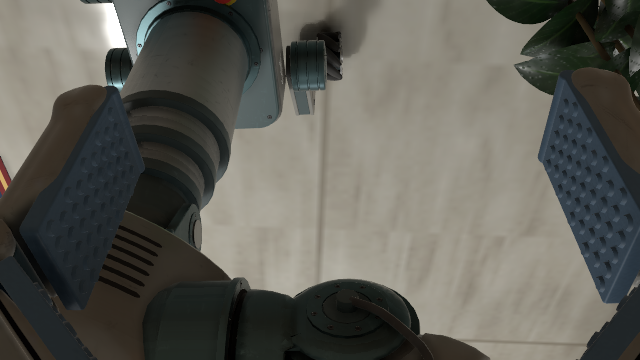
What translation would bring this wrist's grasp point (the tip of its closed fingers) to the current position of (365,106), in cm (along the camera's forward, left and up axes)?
(133.8, -11.2, 17.3)

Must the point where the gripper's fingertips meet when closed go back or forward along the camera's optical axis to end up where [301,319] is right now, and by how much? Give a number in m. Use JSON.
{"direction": "forward", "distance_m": 0.265}

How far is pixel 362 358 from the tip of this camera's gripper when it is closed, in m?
0.269

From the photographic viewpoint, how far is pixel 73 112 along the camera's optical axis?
121 mm

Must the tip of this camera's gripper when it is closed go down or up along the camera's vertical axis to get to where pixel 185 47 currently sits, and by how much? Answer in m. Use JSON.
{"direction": "up", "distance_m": 0.165}

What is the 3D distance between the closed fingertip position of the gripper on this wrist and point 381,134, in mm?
1411

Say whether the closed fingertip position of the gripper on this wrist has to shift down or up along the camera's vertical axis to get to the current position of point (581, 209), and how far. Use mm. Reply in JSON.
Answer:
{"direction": "down", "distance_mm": 20}

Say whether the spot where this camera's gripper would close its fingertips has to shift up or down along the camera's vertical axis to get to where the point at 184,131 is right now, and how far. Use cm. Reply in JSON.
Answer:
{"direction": "up", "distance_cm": 4.3}

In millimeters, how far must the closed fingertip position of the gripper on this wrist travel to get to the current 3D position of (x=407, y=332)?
263

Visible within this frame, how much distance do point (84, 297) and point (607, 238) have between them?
100mm

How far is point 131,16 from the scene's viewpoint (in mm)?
886

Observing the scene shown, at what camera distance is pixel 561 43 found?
3.124 feet

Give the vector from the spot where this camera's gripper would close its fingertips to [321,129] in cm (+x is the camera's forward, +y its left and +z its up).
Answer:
(139.2, 0.0, 11.9)

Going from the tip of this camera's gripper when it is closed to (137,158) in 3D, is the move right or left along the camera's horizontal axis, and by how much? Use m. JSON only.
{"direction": "left", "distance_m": 0.048}

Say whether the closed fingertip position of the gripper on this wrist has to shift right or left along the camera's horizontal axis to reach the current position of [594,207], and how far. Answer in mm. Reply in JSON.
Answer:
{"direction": "right", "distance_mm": 49}

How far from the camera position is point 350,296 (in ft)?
1.309

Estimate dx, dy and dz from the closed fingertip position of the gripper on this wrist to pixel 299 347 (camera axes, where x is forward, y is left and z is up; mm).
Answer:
(249, 17, -125)

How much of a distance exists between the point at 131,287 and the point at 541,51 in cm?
81.2

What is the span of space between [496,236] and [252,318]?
59.86 inches

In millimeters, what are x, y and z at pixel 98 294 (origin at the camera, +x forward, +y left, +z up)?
(394, 151, -78)
